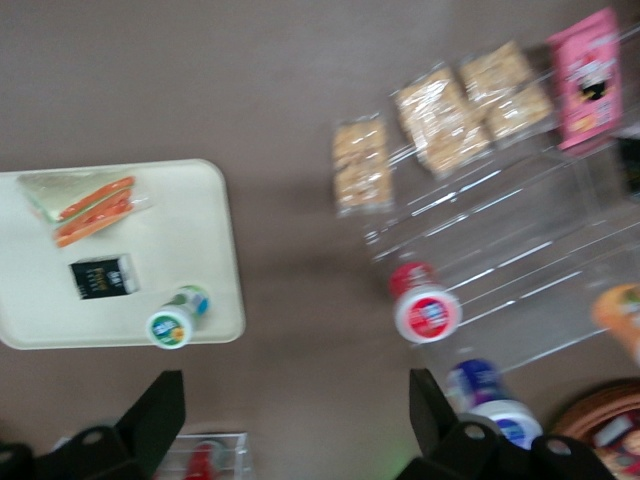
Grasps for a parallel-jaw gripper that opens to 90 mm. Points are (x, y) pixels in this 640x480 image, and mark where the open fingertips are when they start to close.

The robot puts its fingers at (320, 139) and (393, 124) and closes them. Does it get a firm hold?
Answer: No

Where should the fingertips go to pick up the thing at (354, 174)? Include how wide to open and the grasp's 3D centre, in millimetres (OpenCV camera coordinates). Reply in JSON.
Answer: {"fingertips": [[328, 169], [396, 162]], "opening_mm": 82, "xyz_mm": [45, -90, 464]}

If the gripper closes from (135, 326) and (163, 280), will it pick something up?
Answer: No

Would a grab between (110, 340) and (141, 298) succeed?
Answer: No

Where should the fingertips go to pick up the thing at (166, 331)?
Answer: [[151, 303], [200, 338]]

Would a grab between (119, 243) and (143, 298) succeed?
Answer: Yes

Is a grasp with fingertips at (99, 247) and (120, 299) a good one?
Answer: Yes

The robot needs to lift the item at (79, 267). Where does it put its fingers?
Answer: [[100, 248], [115, 297]]

